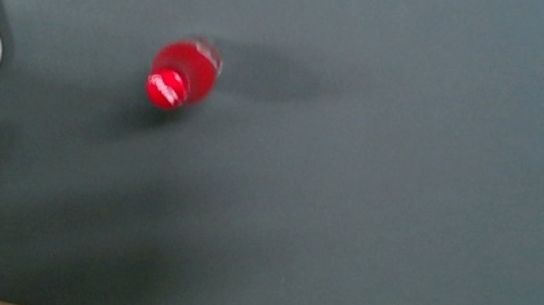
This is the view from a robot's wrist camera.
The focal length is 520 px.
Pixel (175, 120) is 0 mm above the table.
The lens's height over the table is 529 mm.
